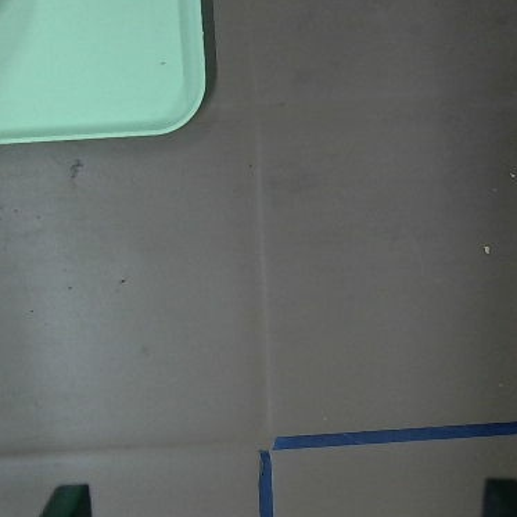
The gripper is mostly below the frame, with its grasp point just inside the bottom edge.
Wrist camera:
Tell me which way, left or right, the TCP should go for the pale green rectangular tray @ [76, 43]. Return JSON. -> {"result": "left"}
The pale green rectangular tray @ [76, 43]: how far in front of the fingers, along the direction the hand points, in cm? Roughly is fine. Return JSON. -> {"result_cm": 27}
